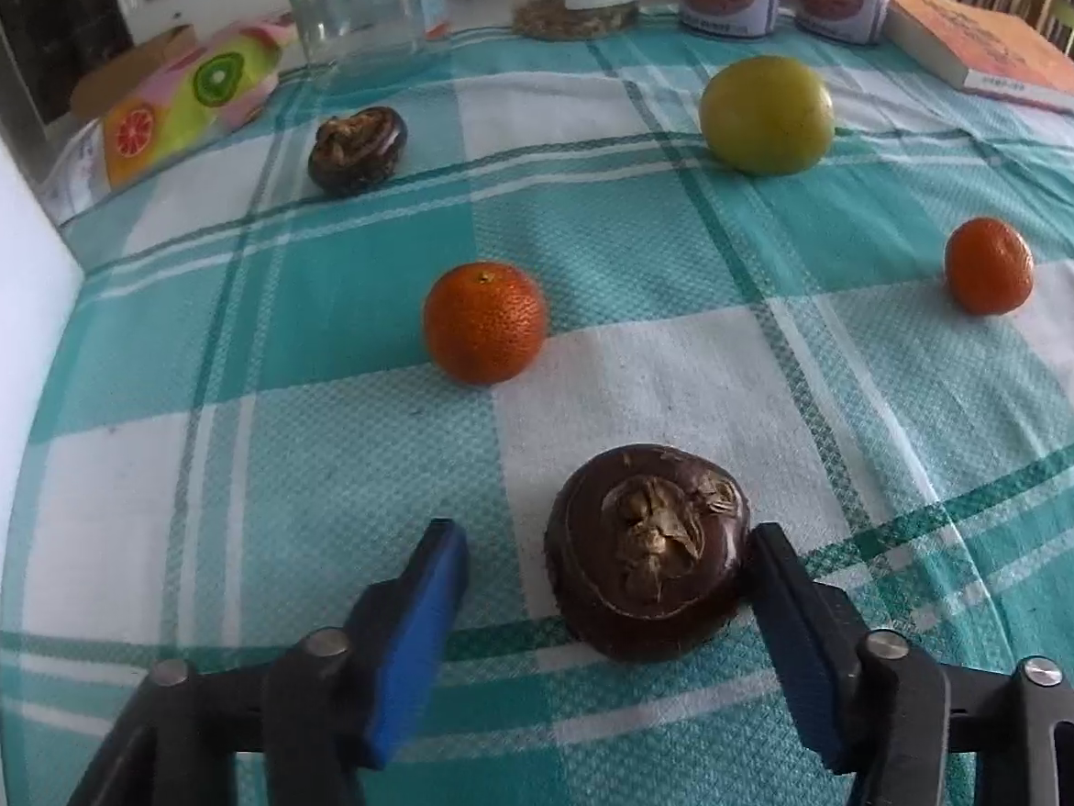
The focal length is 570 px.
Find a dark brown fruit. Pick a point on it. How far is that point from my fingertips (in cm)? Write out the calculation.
Where the fingertips would meet: pixel (599, 533), depth ≈ 13.1 cm
Dark brown fruit: pixel (645, 533), depth ≈ 10.3 cm
Ahead = object depth - fingertip depth = 10.3 - 13.1 = -2.8 cm
Right of the fingertips ≈ 0.9 cm
Down from the fingertips ≈ -0.7 cm
Distance = sqrt(ahead^2 + right^2 + down^2) = sqrt((-2.8)^2 + 0.9^2 + (-0.7)^2) = 3.0 cm
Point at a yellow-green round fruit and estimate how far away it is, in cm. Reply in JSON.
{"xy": [768, 119], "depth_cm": 18.0}
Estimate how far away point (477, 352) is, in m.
0.138
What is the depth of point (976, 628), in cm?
10.7
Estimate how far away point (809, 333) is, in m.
0.159
